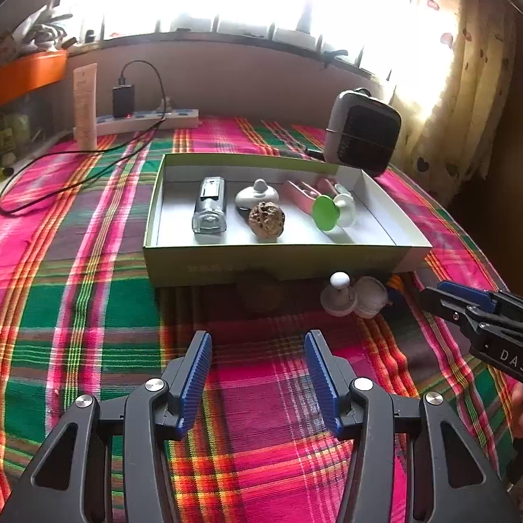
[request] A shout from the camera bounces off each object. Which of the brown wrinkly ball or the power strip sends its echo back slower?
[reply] the power strip
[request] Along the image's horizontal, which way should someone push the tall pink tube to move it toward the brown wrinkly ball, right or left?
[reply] right
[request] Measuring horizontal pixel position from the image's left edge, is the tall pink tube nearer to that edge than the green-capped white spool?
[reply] yes
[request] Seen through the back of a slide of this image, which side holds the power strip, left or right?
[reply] right
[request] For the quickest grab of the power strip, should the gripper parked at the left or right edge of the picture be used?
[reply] left
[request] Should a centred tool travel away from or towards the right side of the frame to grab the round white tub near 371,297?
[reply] towards
